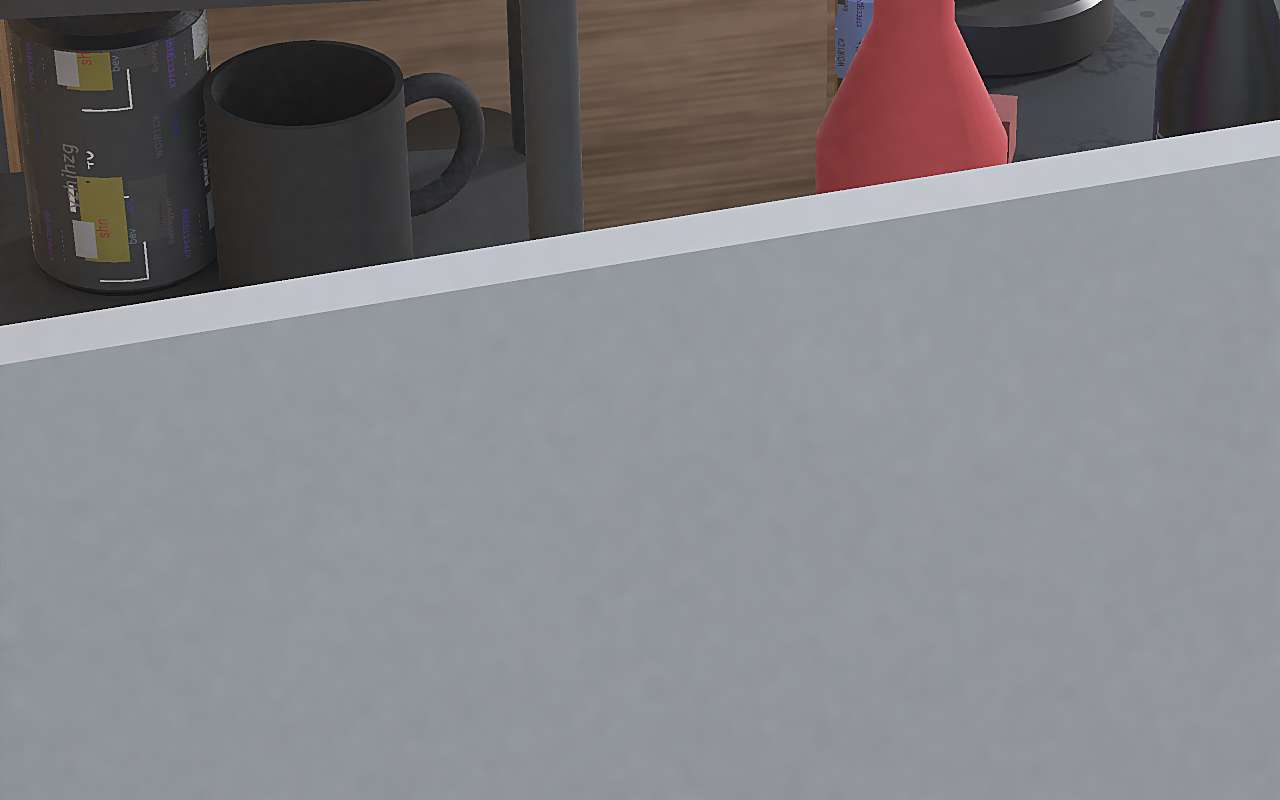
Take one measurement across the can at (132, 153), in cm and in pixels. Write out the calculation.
True size ~ 6.9 cm
Edge pixels: (23, 159), (207, 150)
Size in the image = sqrt((207 - 23)**2 + (159 - 150)**2) = 184 px
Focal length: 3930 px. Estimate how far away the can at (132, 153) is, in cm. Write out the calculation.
Depth = focal length * true size / size in the image = 3930 * 6.9 / 184 = 147.4 cm
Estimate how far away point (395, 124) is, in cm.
146.5
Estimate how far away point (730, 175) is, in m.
1.779
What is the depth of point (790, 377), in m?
1.085
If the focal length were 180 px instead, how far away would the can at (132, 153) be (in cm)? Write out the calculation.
Depth = focal length * true size / size in the image = 180 * 6.9 / 184 = 6.8 cm
